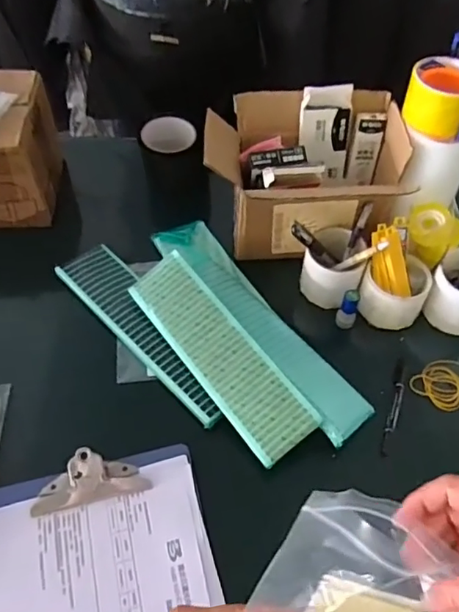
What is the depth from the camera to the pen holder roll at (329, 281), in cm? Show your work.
Edges: (332, 227), (332, 309)
Physical size parallel to the image plane ≈ 11.4 cm
Apparent size = 309 − 227 = 82 px
Focal length ≈ 530 px
Depth = focal length × physical size ÷ apparent size = 530 × 11.4 ÷ 82 = 73.7 cm
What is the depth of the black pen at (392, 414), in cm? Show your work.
Edges: (403, 358), (385, 456)
Physical size parallel to the image plane ≈ 12.2 cm
Apparent size = √((403 − 385)² + (456 − 358)²) = 100 px
Depth = focal length × physical size ÷ apparent size = 530 × 12.2 ÷ 100 = 64.7 cm
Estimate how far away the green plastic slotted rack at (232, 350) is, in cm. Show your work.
Edges: (147, 272), (295, 446)
Physical size parallel to the image plane ≈ 27.2 cm
Apparent size = √((295 − 147)² + (446 − 272)²) = 228 px
Depth = focal length × physical size ÷ apparent size = 530 × 27.2 ÷ 228 = 63.2 cm
